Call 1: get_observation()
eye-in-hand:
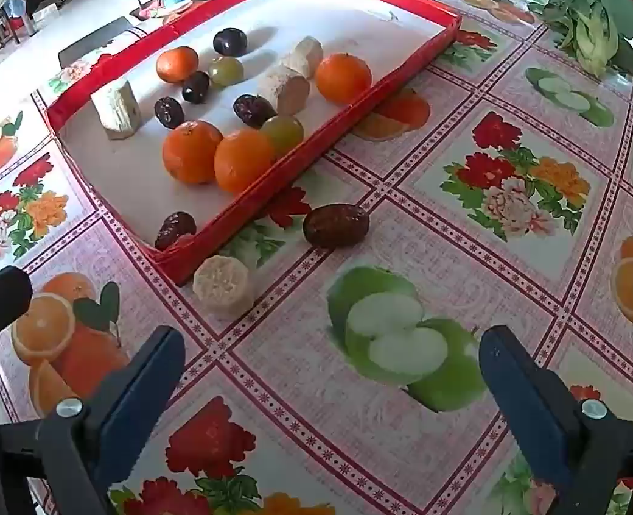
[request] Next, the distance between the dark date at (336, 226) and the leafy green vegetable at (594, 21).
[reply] 0.352 metres
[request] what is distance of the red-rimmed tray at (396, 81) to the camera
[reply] 0.225 metres
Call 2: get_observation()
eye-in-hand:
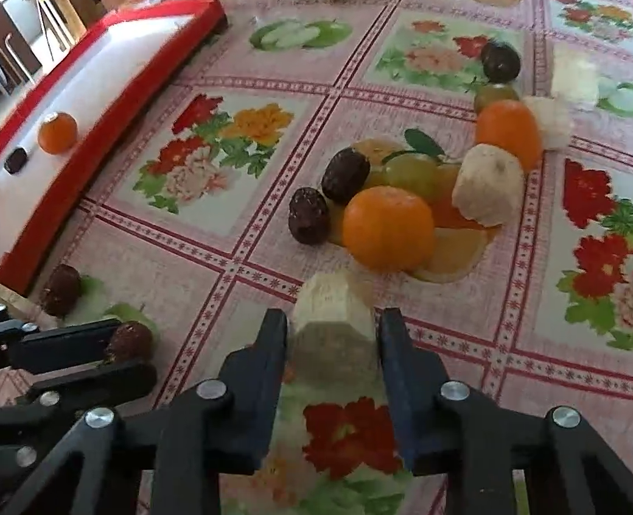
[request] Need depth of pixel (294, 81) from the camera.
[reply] 0.226 metres
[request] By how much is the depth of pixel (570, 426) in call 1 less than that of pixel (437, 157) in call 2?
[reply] 0.114 metres
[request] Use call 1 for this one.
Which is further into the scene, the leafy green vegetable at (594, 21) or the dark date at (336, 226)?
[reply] the leafy green vegetable
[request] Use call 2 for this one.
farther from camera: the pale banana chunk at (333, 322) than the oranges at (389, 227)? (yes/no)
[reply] no
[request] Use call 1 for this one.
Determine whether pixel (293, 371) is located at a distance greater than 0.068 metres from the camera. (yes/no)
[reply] yes
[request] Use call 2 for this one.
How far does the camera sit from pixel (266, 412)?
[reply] 0.081 metres
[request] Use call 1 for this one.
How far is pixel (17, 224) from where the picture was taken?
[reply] 0.201 metres
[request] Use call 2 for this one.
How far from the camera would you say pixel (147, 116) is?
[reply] 0.250 metres
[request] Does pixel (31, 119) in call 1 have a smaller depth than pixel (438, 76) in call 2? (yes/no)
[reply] no
